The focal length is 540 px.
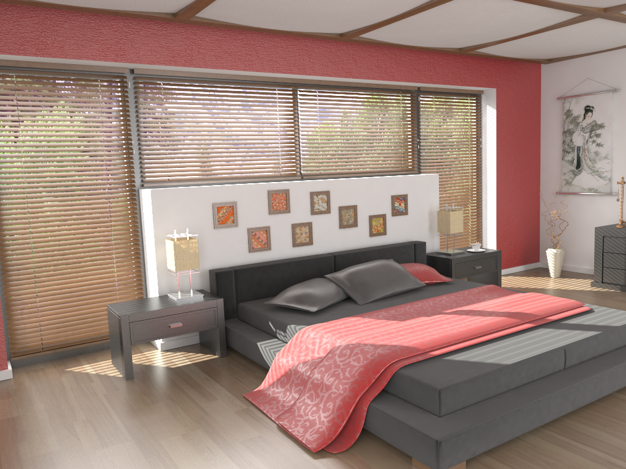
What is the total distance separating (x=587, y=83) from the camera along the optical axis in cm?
592

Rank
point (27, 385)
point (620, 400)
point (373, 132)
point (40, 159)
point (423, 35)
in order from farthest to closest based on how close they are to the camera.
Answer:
point (373, 132)
point (423, 35)
point (40, 159)
point (27, 385)
point (620, 400)

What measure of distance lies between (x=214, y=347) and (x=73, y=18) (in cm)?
245

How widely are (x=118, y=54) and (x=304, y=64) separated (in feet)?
5.04

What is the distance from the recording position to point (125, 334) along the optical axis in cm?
345

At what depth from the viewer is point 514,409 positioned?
2.43 metres

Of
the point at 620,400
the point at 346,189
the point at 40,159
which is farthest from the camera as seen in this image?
the point at 346,189

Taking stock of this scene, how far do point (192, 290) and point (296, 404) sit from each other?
1.50 m

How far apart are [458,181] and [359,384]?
3.99m

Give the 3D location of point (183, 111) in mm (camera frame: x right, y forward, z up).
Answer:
(-1024, 4293, 975)

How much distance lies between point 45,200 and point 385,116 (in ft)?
10.5

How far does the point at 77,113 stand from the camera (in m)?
3.87

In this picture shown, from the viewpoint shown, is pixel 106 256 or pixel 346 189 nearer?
pixel 106 256

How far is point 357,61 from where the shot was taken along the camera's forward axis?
493 centimetres

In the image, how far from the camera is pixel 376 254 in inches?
191

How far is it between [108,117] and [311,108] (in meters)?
1.76

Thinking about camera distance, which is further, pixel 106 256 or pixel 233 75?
pixel 233 75

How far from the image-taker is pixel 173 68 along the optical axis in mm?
4121

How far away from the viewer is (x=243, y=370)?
3.56 meters

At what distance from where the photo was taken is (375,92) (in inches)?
211

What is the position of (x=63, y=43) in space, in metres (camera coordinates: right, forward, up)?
(-1.67, 3.62, 1.28)

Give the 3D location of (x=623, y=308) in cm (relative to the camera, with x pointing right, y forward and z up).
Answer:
(268, 467, -63)

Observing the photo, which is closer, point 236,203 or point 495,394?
point 495,394
